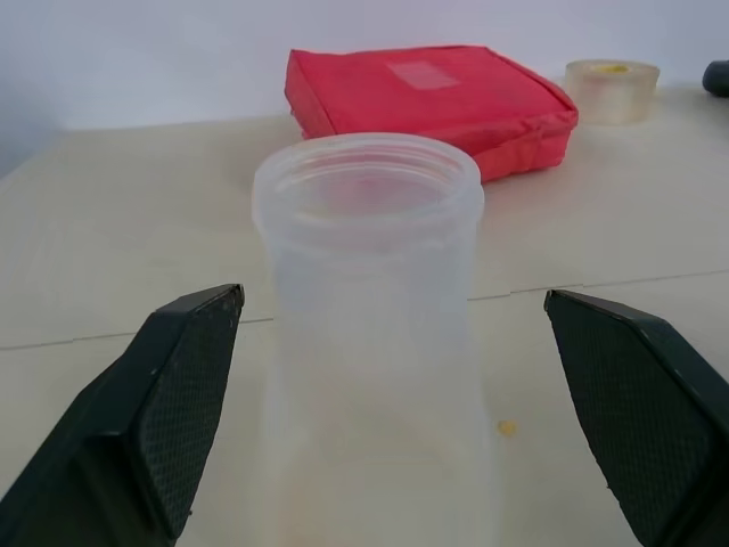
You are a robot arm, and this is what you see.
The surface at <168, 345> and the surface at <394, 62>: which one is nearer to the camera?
The surface at <168, 345>.

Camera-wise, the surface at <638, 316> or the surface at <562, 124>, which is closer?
The surface at <638, 316>.

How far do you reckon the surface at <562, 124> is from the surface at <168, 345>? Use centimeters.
Approx. 39.8 cm.

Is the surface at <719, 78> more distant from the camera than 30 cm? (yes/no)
Yes.

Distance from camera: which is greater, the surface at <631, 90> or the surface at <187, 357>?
The surface at <631, 90>.

